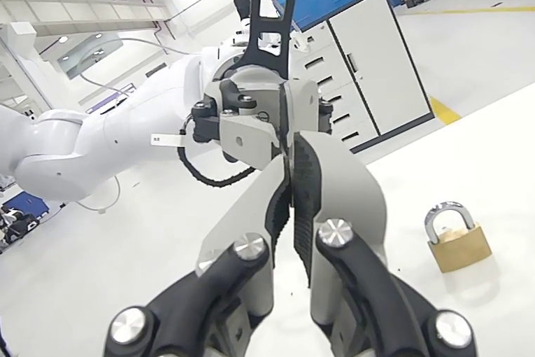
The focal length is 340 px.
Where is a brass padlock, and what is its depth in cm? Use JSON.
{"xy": [457, 248], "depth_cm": 27.0}
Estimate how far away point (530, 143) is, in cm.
36.6
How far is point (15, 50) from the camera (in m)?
4.428
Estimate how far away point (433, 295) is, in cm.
26.9
